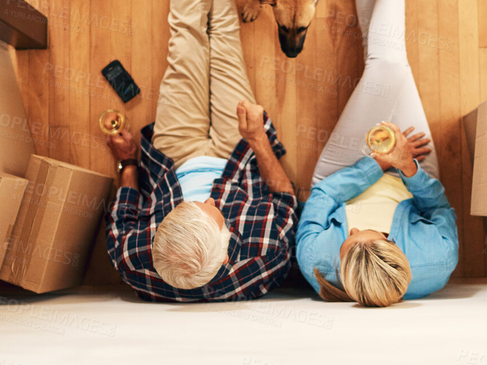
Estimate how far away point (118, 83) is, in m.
2.248
